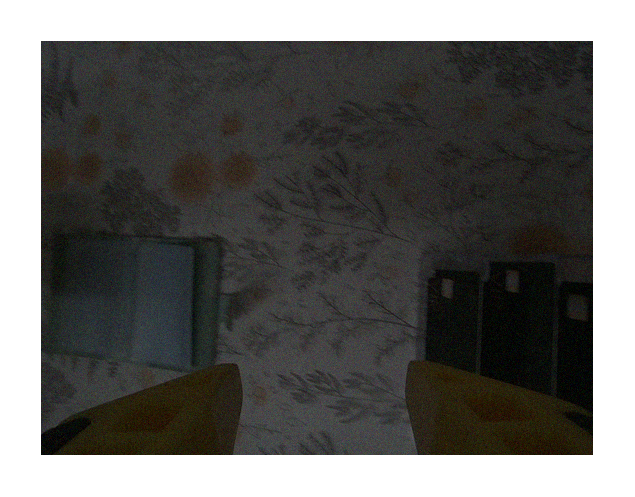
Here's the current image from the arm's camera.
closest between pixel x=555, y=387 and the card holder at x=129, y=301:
pixel x=555, y=387
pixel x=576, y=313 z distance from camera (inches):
5.8
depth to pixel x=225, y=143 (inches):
10.7
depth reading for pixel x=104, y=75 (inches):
11.9
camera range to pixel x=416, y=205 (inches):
9.2
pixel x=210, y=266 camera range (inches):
10.5
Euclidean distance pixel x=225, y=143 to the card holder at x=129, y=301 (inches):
6.0
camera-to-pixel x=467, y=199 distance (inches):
8.9
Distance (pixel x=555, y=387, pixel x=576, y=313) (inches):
1.3
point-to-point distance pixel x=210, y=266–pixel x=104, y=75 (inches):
8.0
